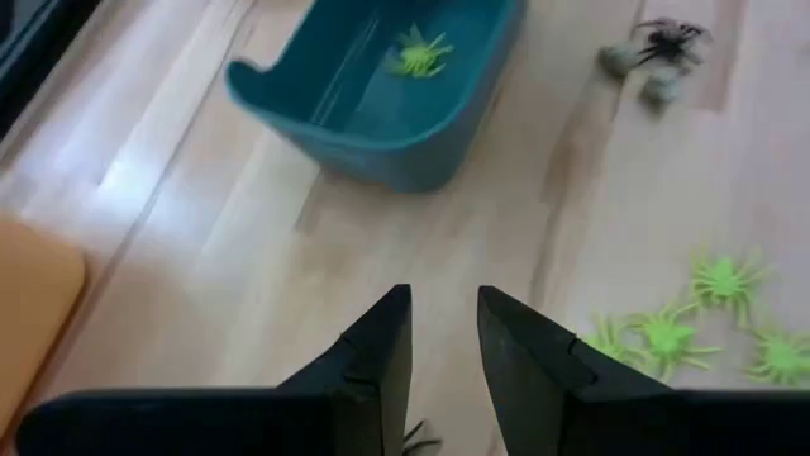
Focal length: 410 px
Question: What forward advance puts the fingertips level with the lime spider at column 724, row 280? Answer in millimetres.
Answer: That'd be 46 millimetres.

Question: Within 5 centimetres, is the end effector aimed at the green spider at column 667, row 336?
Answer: no

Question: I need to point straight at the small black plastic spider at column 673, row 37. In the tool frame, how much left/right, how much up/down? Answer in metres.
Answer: Move 0.118 metres to the right and 0.077 metres up.

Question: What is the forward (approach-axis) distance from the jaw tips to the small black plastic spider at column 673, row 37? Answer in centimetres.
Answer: 12.0 centimetres more.

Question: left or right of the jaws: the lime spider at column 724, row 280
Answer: That's right.

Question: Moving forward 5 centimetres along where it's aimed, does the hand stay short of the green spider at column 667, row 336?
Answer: no

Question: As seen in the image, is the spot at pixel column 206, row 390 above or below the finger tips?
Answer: In the image, the spot at pixel column 206, row 390 is below the finger tips.

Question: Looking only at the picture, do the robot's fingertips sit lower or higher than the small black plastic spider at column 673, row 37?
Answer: The robot's fingertips are lower in the picture.

